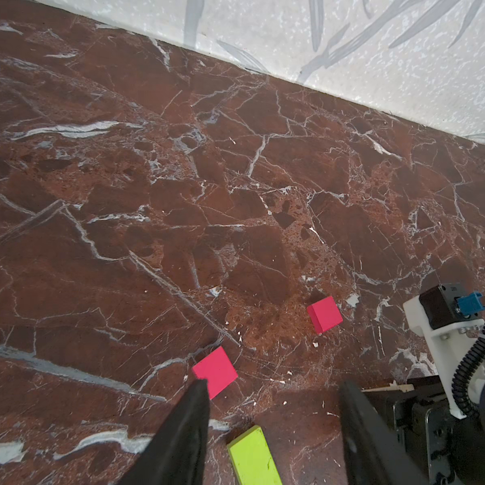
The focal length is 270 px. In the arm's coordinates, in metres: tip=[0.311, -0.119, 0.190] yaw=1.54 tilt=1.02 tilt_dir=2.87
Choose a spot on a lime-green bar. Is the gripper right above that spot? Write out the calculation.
Lime-green bar: pixel (250, 457)
Spot straight below the gripper: (198, 403)
Gap right in the picture ≈ 0.045 m
Gap up in the picture ≈ -0.038 m
Picture right, in the arm's axes = (cos(yaw), sin(yaw)) = (cos(1.54), sin(1.54)) = (0.031, 1.000)
Picture up, in the arm's axes = (-sin(yaw), cos(yaw)) = (-1.000, 0.031)
Move = gap right * picture right + gap up * picture up = 0.045 * (0.031, 1.000) + (-0.038) * (-1.000, 0.031) = (0.039, 0.044) m
New position = tip + move = (0.311, -0.119) + (0.039, 0.044) = (0.350, -0.075) m
Distance to move = sqrt(0.039^2 + 0.044^2) = 0.059 m
Lined up (within 0.02 m)? 0.059 >= 0.02, so no
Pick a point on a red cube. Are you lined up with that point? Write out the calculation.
Red cube: pixel (323, 312)
Spot straight below the gripper: (198, 403)
Gap right in the picture ≈ 0.124 m
Gap up in the picture ≈ 0.083 m
Picture right, in the arm's axes = (cos(yaw), sin(yaw)) = (cos(1.54), sin(1.54)) = (0.031, 1.000)
Picture up, in the arm's axes = (-sin(yaw), cos(yaw)) = (-1.000, 0.031)
Move = gap right * picture right + gap up * picture up = 0.124 * (0.031, 1.000) + 0.083 * (-1.000, 0.031) = (-0.079, 0.127) m
New position = tip + move = (0.311, -0.119) + (-0.079, 0.127) = (0.232, 0.008) m
Distance to move = sqrt((-0.079)^2 + 0.127^2) = 0.150 m
Lined up (within 0.02 m)? 0.150 >= 0.02, so no
